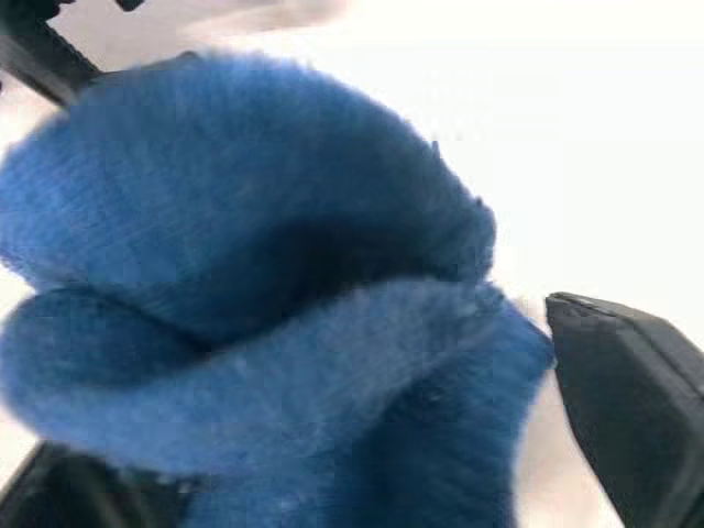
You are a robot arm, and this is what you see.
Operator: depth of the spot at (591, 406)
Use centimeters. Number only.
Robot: 7.7
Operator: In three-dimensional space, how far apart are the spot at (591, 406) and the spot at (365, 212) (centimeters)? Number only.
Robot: 5.4
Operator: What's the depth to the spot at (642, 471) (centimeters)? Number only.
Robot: 6.3
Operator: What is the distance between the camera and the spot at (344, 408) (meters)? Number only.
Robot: 0.061
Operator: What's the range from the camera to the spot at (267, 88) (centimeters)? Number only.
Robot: 5.4
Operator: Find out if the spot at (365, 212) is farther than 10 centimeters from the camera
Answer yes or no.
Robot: No.
